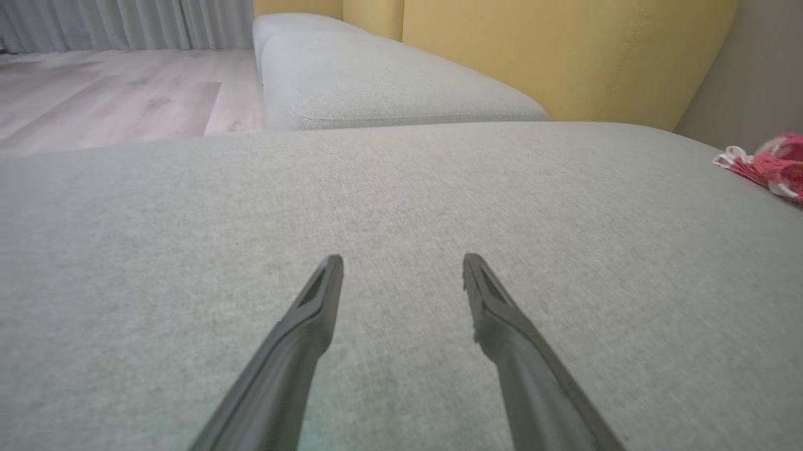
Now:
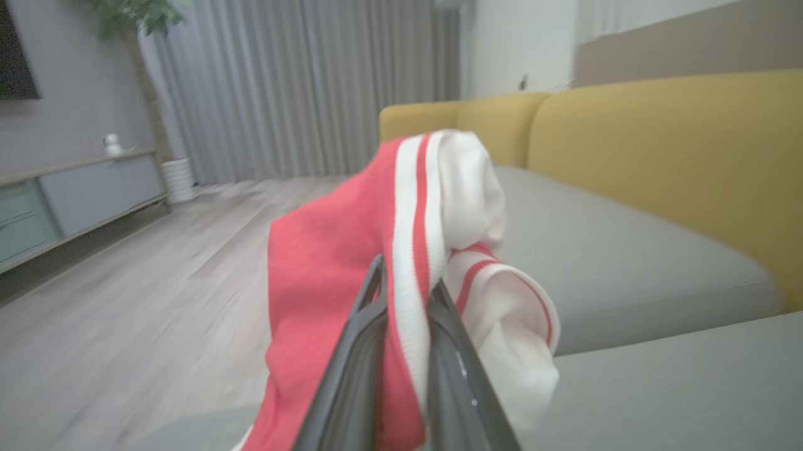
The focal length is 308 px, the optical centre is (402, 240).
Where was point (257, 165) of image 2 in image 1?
[93, 30]
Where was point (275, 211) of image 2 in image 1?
[115, 83]
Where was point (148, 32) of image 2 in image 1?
out of view
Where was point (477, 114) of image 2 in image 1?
out of view
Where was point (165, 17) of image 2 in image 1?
out of view
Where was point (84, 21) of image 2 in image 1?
out of view
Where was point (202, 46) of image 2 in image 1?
out of view
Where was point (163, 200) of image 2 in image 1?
out of view
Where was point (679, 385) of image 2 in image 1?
[393, 130]
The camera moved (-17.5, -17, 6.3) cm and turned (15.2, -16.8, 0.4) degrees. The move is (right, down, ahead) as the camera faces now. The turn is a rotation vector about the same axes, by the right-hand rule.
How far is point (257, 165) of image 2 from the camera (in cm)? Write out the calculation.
In image 1: (93, 30)
Lens distortion: too large to triangulate
Estimated depth ≈ 338.4 cm
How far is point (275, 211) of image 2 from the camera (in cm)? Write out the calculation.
In image 1: (115, 83)
Lens distortion: too large to triangulate
Estimated depth ≈ 223.9 cm
